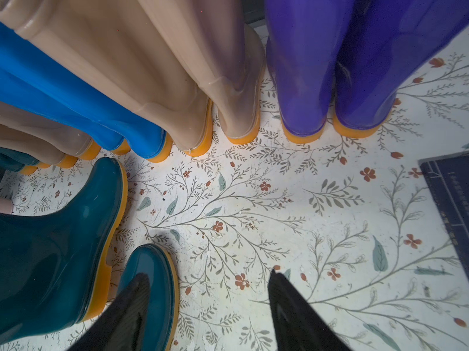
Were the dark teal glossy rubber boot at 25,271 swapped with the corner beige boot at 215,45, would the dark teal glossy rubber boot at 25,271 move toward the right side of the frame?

yes

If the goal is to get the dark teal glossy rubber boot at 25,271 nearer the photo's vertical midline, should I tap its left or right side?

left

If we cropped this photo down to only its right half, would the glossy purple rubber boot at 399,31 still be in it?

yes

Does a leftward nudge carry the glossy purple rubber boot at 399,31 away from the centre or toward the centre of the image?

toward the centre

